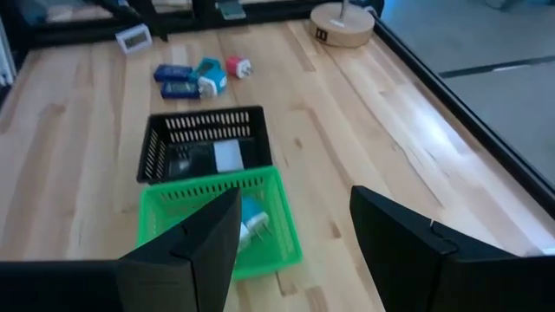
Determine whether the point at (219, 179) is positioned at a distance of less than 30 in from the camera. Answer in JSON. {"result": true}
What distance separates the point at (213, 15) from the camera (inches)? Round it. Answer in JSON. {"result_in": 24}
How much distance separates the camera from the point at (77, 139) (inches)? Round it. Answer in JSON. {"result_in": 17}
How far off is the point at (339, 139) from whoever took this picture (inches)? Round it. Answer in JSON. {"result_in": 17}
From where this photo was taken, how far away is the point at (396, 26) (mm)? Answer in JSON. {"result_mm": 2428}
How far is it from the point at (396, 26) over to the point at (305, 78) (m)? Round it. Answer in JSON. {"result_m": 2.35}
